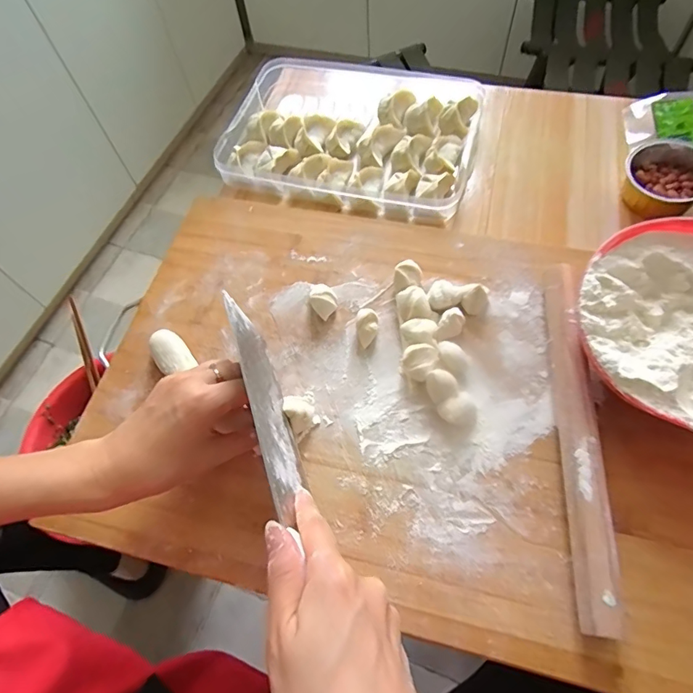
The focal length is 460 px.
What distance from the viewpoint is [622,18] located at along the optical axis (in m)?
1.021

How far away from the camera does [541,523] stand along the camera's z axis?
0.329 meters

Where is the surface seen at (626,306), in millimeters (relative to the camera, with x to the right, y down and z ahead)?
(210, -30, 347)

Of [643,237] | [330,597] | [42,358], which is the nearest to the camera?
[330,597]

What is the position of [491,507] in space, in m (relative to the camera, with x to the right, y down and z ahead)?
(0.105, 0.117, 0.336)

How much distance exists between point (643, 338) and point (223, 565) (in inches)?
13.72

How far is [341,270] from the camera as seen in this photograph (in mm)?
444

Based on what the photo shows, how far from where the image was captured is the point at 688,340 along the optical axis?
338 mm

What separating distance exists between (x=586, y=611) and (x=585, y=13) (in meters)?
1.252

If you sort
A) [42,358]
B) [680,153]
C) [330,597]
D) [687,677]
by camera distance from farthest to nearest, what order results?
[42,358]
[680,153]
[687,677]
[330,597]

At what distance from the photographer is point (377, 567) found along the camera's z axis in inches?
12.66

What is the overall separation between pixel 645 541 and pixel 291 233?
388 mm

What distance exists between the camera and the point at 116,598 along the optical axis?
2.610ft

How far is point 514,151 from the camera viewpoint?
531 mm

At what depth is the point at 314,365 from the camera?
0.397m

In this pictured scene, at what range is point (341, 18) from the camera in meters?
1.412

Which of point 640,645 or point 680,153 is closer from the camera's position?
point 640,645

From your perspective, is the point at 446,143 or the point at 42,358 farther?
the point at 42,358

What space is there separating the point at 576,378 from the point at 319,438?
0.661 ft

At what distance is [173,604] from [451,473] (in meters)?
0.694

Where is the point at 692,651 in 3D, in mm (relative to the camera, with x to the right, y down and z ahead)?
(216, 190, 290)

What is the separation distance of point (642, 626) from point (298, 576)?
234 millimetres
